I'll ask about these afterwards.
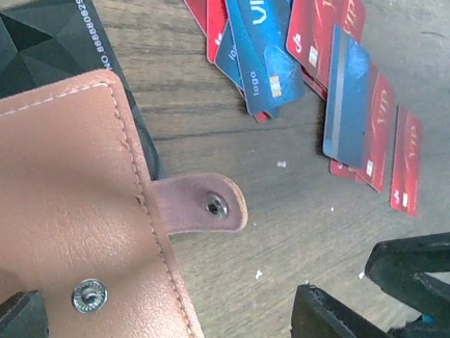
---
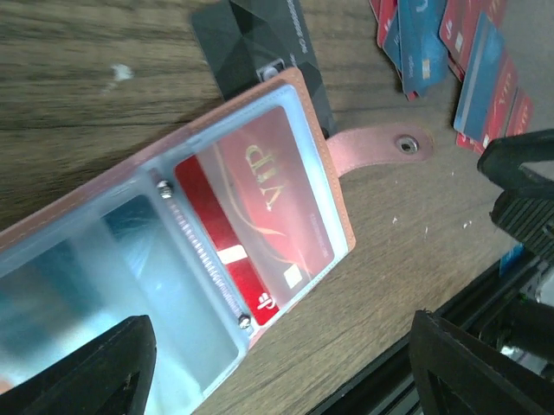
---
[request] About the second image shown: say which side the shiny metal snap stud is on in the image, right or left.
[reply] right
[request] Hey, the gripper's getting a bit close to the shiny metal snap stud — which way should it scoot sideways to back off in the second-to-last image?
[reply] right
